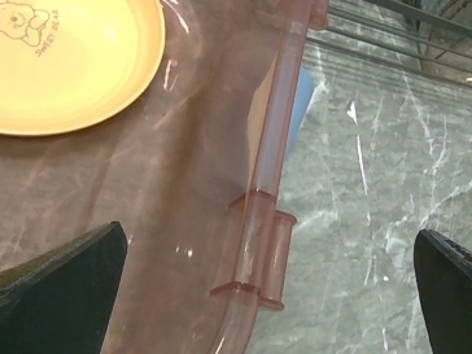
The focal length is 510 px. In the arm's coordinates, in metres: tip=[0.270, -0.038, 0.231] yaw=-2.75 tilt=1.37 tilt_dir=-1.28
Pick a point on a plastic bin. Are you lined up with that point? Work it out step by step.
Plastic bin: at (183, 167)
Going straight down, the gripper lands at: (124, 341)
Offset right in the image: about 0.021 m
Offset up in the image: about 0.125 m
Image right, in the arm's axes = (cos(yaw), sin(yaw)) = (cos(-2.75), sin(-2.75)) = (-0.924, -0.382)
Image up, in the arm's axes = (-sin(yaw), cos(yaw)) = (0.382, -0.924)
Move = offset right * image right + offset up * image up = 0.021 * (-0.924, -0.382) + 0.125 * (0.382, -0.924) = (0.028, -0.124) m
New position = tip + move = (0.270, -0.038) + (0.028, -0.124) = (0.298, -0.162) m
Distance to move = sqrt(0.028^2 + (-0.124)^2) = 0.127 m
Lined up (within 0.02 m)? 0.127 >= 0.02, so no
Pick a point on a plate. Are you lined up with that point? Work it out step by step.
Plate: at (20, 25)
Going straight down, the gripper lands at: (124, 341)
Offset right in the image: about -0.110 m
Offset up in the image: about 0.209 m
Image right, in the arm's axes = (cos(yaw), sin(yaw)) = (cos(-2.75), sin(-2.75)) = (-0.924, -0.382)
Image up, in the arm's axes = (-sin(yaw), cos(yaw)) = (0.382, -0.924)
Move = offset right * image right + offset up * image up = -0.110 * (-0.924, -0.382) + 0.209 * (0.382, -0.924) = (0.181, -0.151) m
New position = tip + move = (0.270, -0.038) + (0.181, -0.151) = (0.451, -0.189) m
Distance to move = sqrt(0.181^2 + (-0.151)^2) = 0.236 m
Lined up (within 0.02 m)? 0.236 >= 0.02, so no
